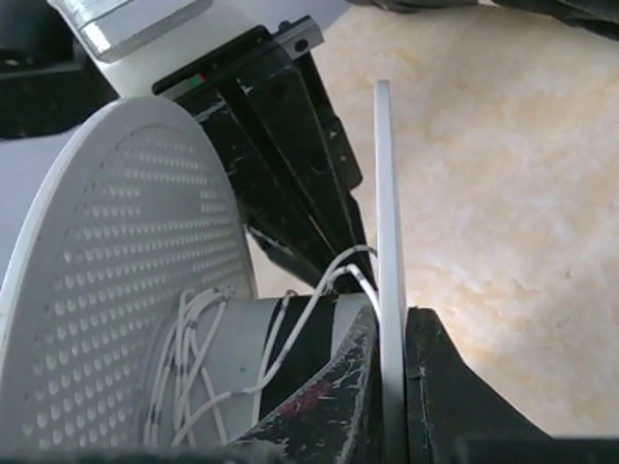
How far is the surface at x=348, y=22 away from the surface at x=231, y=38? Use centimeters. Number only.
57.5
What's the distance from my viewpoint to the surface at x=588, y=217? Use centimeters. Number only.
48.9
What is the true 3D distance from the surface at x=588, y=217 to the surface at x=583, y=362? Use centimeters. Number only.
11.5
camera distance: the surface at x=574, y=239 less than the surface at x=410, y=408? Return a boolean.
False
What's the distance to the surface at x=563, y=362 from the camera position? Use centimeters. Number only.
44.9
